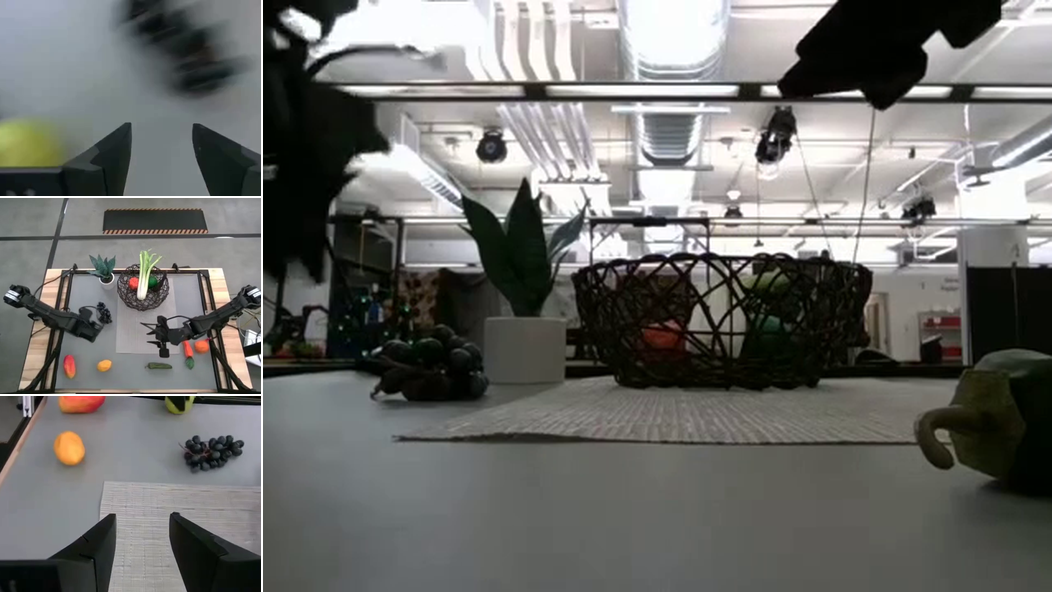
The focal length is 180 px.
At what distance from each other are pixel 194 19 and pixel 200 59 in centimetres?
6.4

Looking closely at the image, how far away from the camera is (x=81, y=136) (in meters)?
0.192

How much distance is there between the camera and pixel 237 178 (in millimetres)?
58

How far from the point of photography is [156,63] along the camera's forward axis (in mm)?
194

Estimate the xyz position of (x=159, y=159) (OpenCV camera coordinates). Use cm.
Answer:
(3.1, 6.4, 18.1)

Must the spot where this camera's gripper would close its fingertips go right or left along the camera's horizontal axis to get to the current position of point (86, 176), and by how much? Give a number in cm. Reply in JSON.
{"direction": "left", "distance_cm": 3.2}

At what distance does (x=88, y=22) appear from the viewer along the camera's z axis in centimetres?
20.9

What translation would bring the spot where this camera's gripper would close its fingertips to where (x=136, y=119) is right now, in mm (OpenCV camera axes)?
(-13, 3, 80)

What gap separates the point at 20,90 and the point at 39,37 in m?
0.063

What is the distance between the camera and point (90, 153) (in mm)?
68

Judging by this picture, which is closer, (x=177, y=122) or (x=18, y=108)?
(x=177, y=122)

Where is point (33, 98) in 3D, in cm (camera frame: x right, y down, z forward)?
(-10.7, 0.0, 20.4)

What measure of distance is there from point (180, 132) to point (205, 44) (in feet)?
0.302

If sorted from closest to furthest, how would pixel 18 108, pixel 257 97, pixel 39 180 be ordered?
pixel 39 180 < pixel 257 97 < pixel 18 108

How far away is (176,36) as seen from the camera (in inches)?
6.32

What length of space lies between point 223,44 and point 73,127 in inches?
7.41

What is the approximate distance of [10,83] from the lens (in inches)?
8.23

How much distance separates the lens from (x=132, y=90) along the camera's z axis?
19.3 centimetres

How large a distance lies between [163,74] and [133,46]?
0.150 feet

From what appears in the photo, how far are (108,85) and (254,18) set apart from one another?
7.17 inches

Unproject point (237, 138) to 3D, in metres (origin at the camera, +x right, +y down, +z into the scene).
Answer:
(0.112, 0.043, 0.174)

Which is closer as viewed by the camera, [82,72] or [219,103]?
[219,103]

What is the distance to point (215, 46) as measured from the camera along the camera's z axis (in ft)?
0.612

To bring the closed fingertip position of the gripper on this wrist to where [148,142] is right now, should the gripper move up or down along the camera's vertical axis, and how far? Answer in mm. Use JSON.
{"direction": "down", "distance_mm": 26}

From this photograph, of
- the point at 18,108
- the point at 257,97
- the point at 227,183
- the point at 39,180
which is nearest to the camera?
the point at 39,180

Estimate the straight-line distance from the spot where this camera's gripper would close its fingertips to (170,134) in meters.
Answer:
0.080
